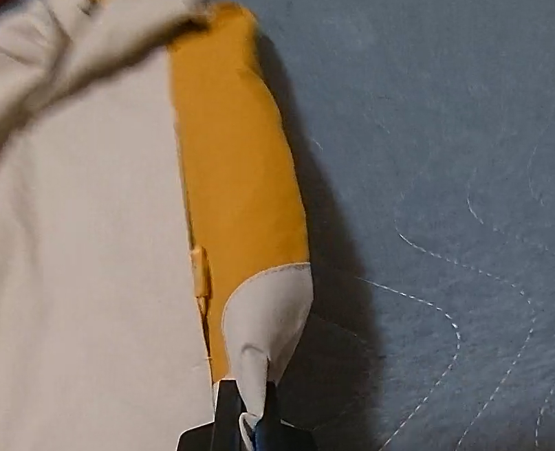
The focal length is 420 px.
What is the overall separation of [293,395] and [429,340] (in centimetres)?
9.6

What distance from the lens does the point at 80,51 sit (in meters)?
0.395

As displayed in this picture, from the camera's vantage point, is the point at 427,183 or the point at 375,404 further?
the point at 427,183

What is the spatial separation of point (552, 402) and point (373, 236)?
0.176 metres

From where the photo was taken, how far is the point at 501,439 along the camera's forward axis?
216mm

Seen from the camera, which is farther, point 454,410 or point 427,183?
point 427,183

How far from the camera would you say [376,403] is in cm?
24.4

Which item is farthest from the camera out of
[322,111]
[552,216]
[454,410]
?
[322,111]

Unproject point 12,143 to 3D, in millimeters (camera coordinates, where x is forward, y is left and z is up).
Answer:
(382, 276, 96)

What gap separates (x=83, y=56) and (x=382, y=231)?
345mm

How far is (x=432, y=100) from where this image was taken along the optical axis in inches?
14.24

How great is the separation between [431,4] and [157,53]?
321 millimetres

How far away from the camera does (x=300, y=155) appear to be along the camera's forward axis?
351 mm

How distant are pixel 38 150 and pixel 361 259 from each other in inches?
12.60

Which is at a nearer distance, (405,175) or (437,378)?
(437,378)

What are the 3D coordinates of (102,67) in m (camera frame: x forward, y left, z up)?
(0.399, 0.178, 0.171)

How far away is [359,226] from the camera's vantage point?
1.015 ft

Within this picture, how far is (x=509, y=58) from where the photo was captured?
37.9 cm

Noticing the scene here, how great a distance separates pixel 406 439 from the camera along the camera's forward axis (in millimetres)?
227

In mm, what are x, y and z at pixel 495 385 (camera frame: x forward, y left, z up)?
(236, -144, -98)

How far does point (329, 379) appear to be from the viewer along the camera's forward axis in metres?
0.256

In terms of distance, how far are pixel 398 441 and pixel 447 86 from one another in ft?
1.019

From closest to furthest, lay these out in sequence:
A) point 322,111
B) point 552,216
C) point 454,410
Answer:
1. point 454,410
2. point 552,216
3. point 322,111
